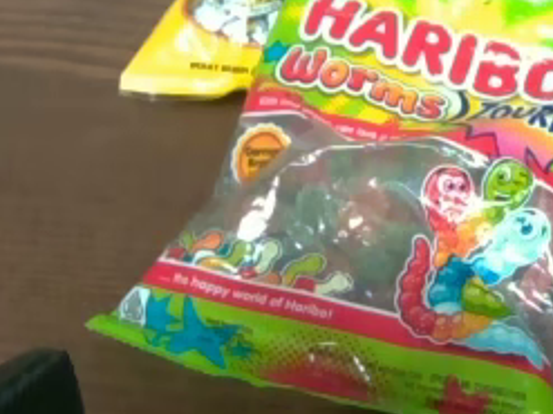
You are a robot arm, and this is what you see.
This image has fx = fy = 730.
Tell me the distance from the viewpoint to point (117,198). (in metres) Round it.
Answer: 0.29 metres
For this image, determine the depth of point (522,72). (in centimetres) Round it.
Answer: 26 centimetres
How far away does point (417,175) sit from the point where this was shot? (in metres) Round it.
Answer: 0.24 metres
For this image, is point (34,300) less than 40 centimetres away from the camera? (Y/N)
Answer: Y
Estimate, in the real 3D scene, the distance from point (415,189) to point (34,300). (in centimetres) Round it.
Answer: 13 centimetres
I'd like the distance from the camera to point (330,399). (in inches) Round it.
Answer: 9 inches
